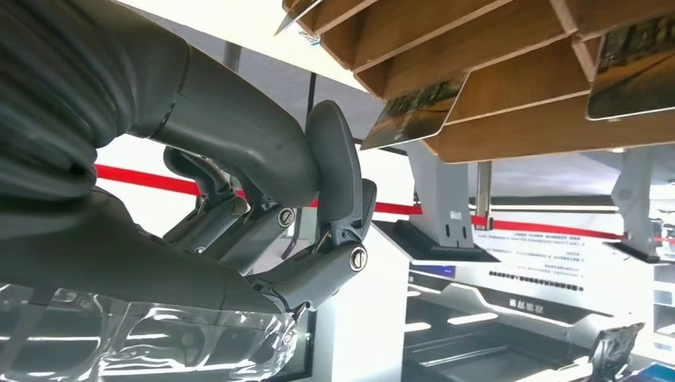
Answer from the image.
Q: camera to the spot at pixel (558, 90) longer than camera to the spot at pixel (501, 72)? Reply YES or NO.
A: NO.
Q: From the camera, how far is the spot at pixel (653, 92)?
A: 9.9 cm.
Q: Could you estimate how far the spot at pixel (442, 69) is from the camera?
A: 17.2 cm.
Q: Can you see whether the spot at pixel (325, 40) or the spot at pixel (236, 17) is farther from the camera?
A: The spot at pixel (236, 17).
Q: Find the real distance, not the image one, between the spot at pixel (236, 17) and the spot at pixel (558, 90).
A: 28.4 cm.
